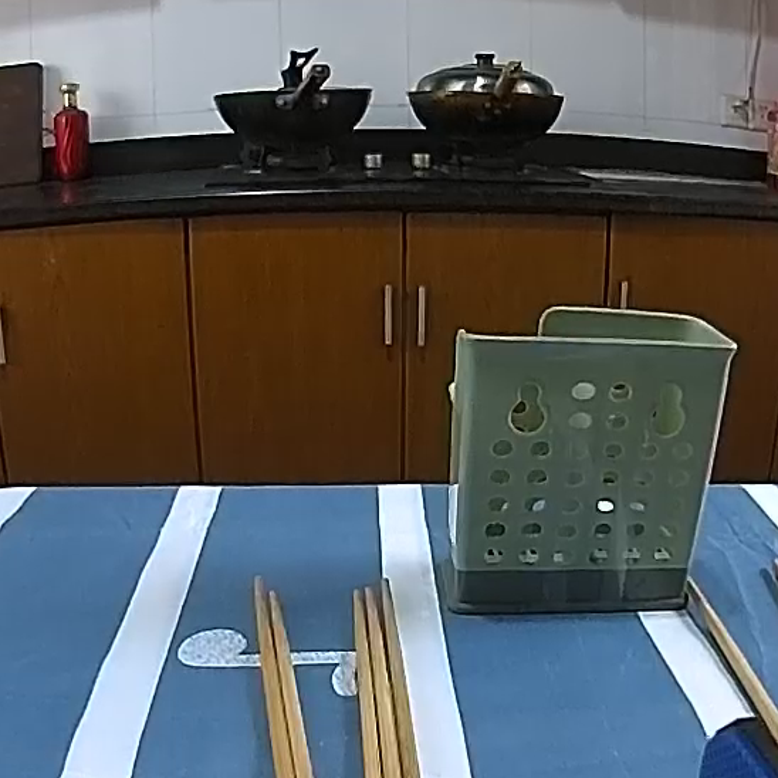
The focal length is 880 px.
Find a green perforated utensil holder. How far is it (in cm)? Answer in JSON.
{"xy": [589, 422], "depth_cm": 39.5}
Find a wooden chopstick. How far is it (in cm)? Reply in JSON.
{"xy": [731, 652], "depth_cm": 38.5}
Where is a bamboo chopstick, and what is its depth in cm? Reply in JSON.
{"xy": [297, 736], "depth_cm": 34.0}
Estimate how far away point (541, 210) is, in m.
1.478
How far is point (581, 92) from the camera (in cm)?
191.8
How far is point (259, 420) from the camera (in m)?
1.593
